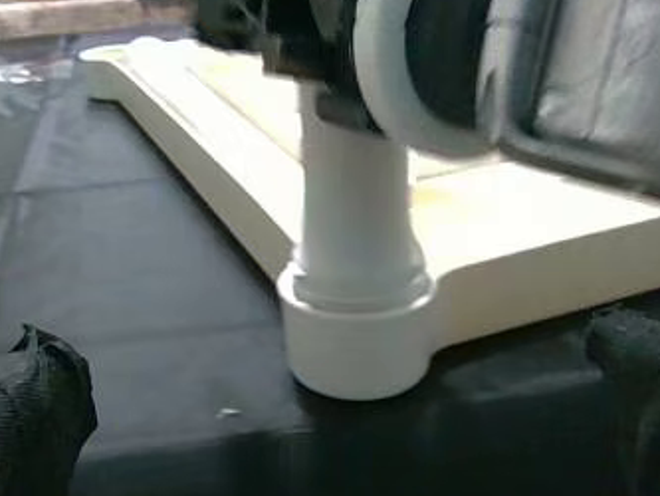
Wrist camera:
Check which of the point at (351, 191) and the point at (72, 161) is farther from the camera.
The point at (72, 161)
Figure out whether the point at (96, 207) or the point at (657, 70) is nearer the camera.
The point at (657, 70)
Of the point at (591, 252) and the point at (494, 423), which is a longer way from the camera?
The point at (591, 252)
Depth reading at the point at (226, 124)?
Approximately 53.1 centimeters
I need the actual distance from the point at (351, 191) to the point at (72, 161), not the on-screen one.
Approximately 36.1 centimeters
